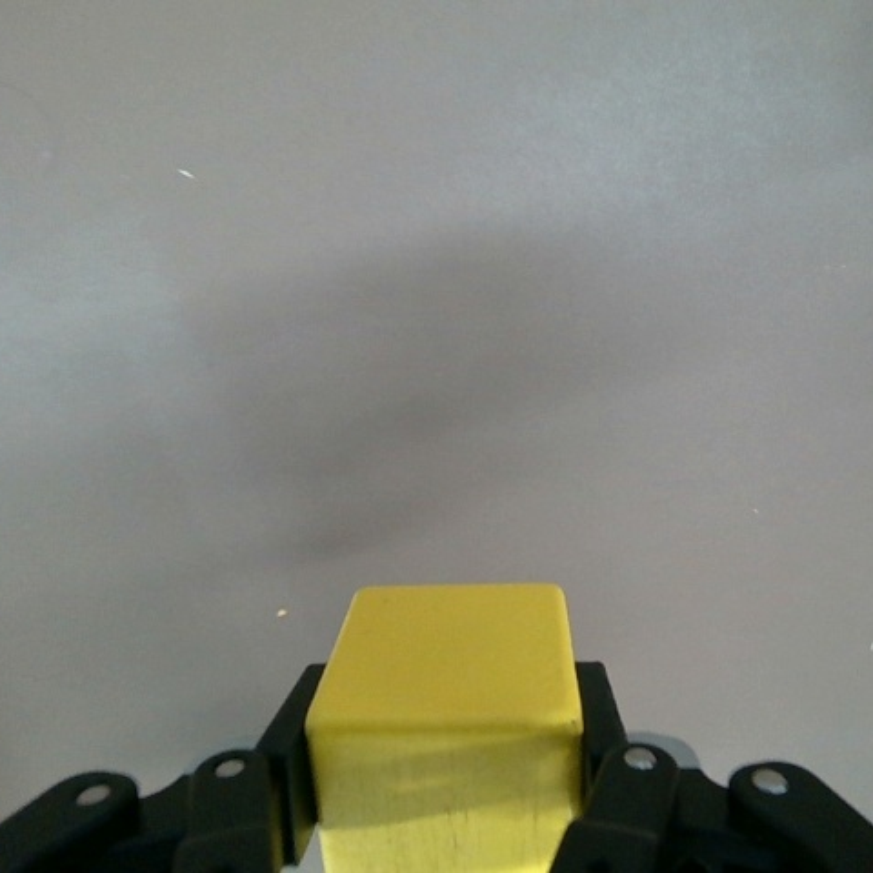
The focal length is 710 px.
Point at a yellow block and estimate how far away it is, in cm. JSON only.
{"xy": [446, 710], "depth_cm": 12.8}
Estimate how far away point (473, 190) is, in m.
0.384
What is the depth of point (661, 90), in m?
0.365
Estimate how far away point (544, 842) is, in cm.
13.0
